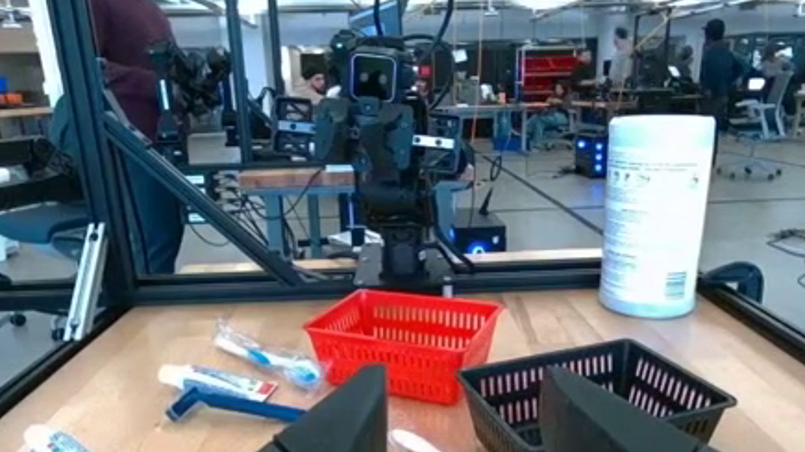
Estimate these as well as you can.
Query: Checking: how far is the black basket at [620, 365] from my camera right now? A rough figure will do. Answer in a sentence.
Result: Relative to the camera, the black basket sits at a depth of 475 mm.
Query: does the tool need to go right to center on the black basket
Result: yes
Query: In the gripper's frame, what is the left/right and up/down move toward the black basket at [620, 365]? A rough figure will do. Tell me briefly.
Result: Move the gripper 153 mm right and 167 mm down.
